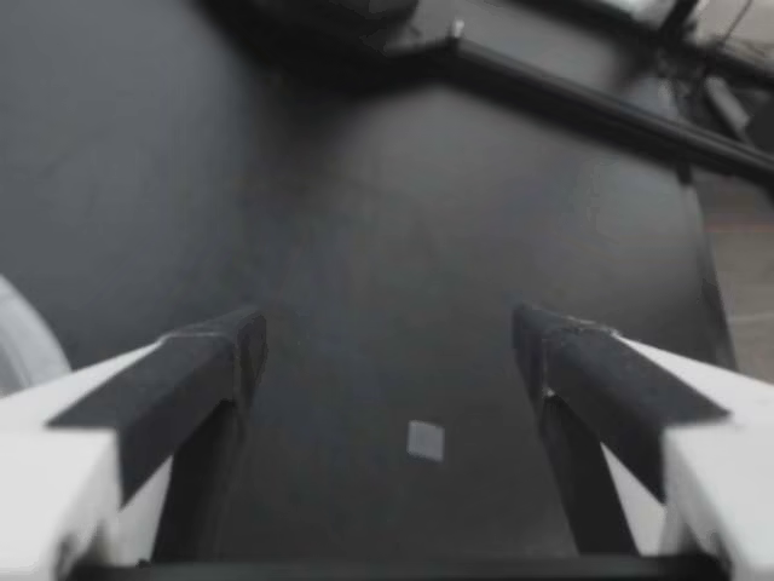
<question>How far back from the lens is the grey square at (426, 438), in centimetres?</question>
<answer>39.2 centimetres</answer>
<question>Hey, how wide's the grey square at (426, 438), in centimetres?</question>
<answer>2.0 centimetres</answer>
